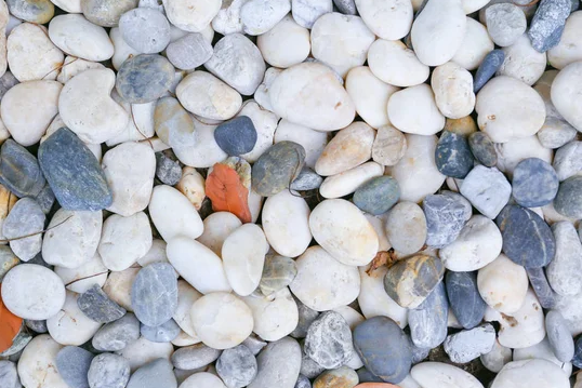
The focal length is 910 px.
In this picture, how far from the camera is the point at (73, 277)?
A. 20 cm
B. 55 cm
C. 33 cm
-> B. 55 cm
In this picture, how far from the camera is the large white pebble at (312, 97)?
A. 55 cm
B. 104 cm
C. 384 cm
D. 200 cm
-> A. 55 cm
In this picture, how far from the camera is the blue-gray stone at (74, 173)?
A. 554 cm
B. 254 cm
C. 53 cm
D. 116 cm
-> C. 53 cm
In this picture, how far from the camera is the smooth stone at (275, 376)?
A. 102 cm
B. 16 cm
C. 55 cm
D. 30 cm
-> C. 55 cm
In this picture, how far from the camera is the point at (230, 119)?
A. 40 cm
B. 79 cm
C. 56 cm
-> C. 56 cm
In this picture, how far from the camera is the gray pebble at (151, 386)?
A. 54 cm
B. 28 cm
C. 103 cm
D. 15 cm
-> A. 54 cm
